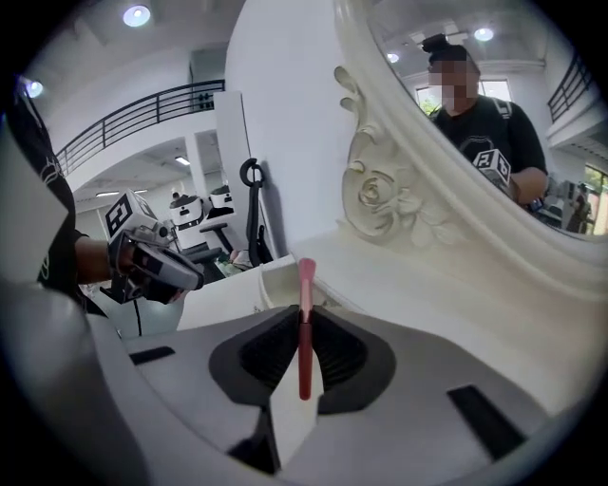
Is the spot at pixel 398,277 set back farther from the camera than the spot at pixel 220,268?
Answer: no
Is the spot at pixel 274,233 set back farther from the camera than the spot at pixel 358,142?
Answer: yes
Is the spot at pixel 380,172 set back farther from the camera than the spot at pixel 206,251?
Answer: no
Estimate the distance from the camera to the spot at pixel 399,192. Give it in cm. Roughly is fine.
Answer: 18 cm
